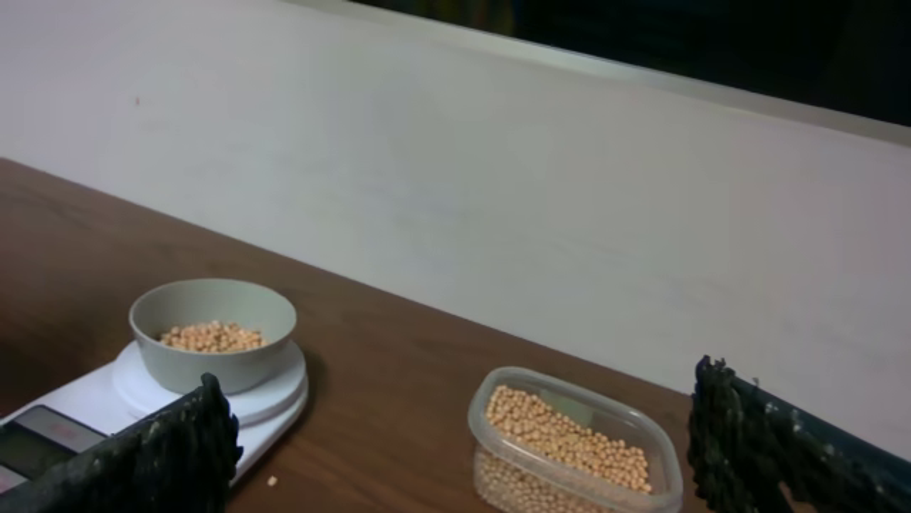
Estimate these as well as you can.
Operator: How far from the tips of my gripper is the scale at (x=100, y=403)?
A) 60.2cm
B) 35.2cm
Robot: B
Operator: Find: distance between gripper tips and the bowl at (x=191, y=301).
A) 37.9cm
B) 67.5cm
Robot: A
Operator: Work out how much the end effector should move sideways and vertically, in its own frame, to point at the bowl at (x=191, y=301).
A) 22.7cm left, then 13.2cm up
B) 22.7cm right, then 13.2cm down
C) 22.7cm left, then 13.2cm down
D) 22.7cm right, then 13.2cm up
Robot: C
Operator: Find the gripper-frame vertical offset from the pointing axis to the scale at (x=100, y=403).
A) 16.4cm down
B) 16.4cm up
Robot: A
